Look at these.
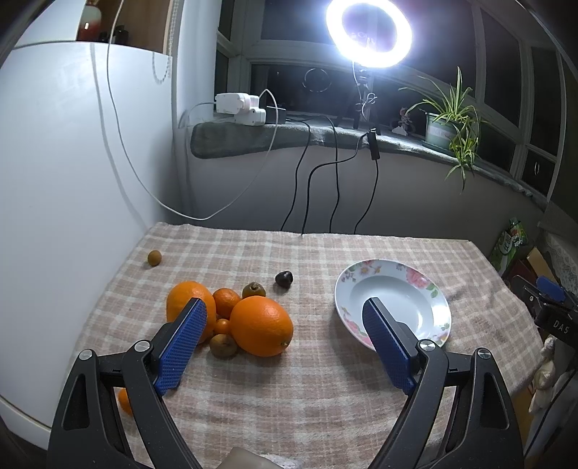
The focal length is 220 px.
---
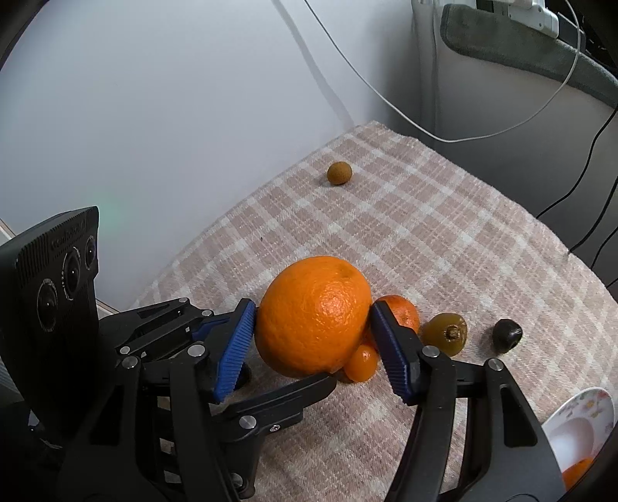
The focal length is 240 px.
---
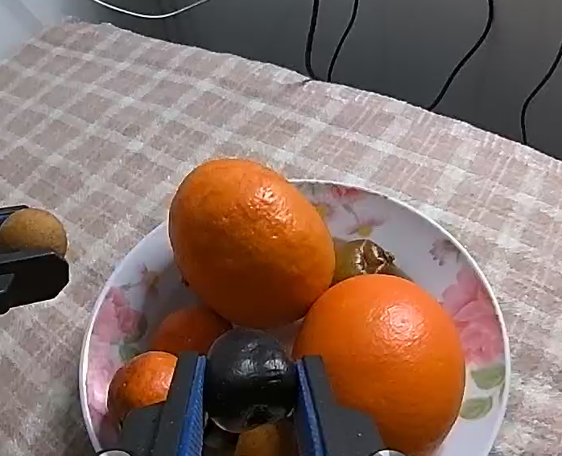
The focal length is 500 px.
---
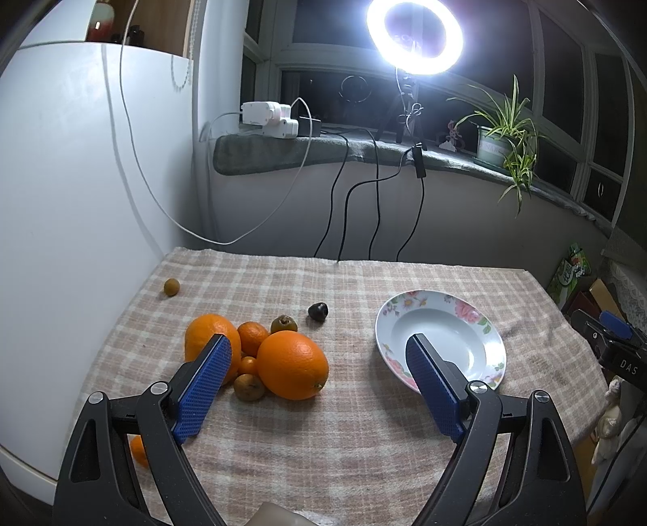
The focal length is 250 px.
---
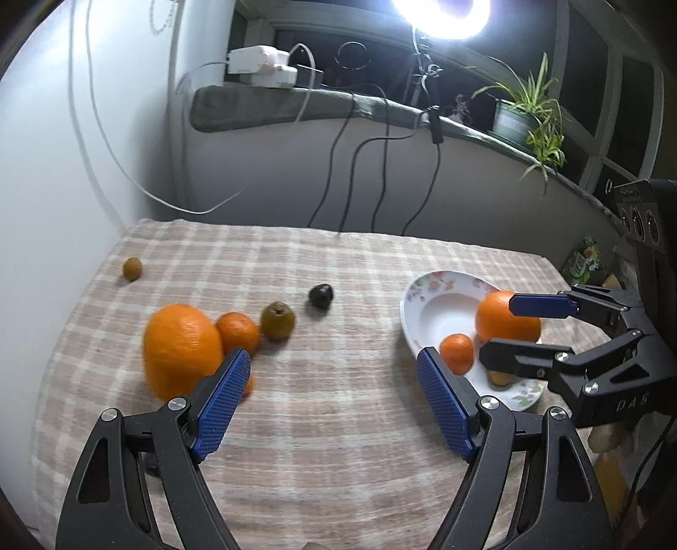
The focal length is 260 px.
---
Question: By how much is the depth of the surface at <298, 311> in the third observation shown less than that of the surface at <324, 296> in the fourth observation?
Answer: 172 mm

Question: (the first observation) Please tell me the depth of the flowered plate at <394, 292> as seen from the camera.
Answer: ~309 mm

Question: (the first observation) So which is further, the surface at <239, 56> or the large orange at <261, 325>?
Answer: The surface at <239, 56>

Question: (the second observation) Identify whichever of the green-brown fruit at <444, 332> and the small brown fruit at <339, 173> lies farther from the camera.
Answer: The small brown fruit

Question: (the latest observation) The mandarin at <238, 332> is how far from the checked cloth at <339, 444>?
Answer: ~112 mm

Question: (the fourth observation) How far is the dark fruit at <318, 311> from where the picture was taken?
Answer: ~313 mm

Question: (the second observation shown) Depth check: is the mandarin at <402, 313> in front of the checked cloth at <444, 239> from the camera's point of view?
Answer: Yep

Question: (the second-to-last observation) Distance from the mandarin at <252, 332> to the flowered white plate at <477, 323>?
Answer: ~295 mm

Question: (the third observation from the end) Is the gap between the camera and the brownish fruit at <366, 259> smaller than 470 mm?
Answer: Yep

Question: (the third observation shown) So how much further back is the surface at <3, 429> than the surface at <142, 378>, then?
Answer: ~42 mm

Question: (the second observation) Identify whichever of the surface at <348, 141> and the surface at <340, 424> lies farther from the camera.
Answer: The surface at <348, 141>

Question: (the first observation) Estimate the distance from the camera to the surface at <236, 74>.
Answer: ~922 mm

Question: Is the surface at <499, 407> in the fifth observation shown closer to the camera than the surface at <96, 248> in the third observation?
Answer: Yep

